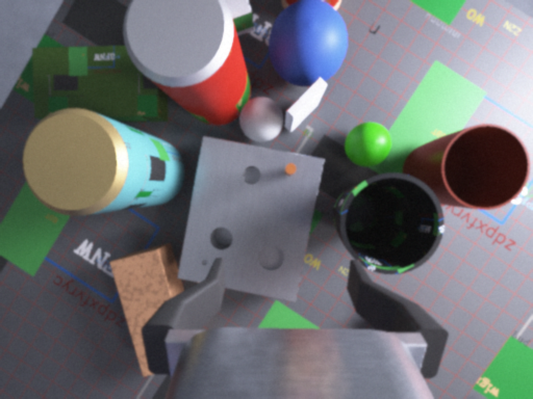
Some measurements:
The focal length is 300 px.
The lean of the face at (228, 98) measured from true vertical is 0°.
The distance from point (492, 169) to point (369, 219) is 10.7 cm.
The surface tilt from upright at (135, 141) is 0°.
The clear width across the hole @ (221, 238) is 2.0 cm.
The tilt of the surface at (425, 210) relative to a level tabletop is 86°.
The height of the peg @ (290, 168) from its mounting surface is 4.0 cm.
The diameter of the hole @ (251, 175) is 1.6 cm.
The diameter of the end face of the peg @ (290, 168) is 0.8 cm.
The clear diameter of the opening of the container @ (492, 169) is 5.9 cm.
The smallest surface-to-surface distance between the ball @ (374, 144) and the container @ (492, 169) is 2.2 cm.
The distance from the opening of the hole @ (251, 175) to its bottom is 1.2 cm.
